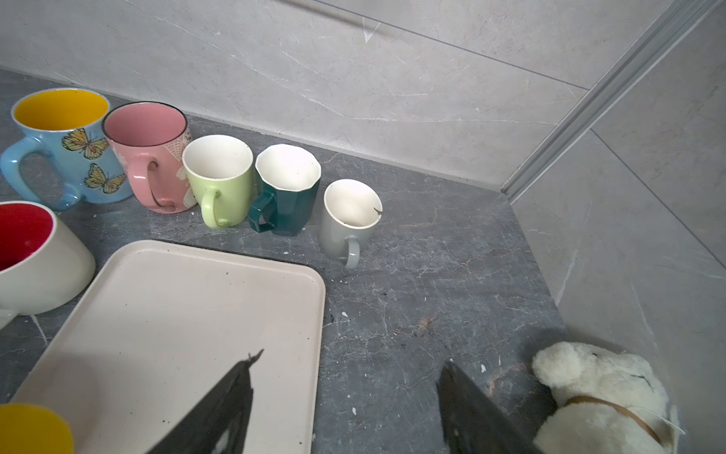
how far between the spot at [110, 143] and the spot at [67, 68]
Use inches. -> ~15.6in.
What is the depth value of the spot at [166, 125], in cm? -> ~33.4cm.
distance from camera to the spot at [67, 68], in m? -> ~0.491m.
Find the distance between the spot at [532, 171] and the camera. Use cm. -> ~58.3cm.
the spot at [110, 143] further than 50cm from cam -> No.
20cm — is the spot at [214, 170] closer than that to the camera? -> No.
